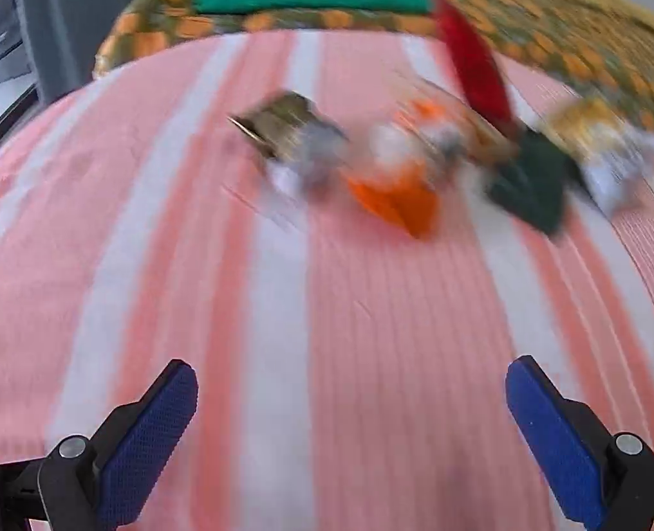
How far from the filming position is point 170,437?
0.093 meters

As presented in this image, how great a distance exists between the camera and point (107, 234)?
0.190 m

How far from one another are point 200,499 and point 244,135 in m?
0.214

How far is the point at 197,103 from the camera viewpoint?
27.8 cm

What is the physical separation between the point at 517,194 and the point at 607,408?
13.3 centimetres

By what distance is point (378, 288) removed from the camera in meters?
0.175

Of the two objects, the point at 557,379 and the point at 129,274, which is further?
the point at 129,274

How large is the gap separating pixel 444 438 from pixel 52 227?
0.231m

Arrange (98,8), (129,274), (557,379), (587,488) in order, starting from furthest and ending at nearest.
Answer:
(98,8), (129,274), (557,379), (587,488)

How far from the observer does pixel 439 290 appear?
0.176 m

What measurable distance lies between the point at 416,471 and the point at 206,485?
0.074 m

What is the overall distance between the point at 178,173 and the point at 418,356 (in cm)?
17.0

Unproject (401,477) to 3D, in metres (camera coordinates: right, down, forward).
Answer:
(0.025, 0.075, 0.123)

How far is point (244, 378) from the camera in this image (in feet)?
0.479

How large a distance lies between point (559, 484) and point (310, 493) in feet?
0.269

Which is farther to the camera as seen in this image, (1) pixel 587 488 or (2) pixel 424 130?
(2) pixel 424 130

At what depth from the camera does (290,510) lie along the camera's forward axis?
115mm

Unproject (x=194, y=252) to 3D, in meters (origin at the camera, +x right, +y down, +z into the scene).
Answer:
(-0.065, -0.006, 0.185)

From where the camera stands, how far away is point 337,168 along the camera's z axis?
7.32 inches

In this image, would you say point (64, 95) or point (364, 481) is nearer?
point (364, 481)

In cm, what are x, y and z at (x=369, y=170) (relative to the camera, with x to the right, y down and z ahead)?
(2.0, -4.5, 18.1)

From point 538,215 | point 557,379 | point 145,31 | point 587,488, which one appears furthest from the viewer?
point 145,31

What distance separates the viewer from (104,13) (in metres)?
1.228
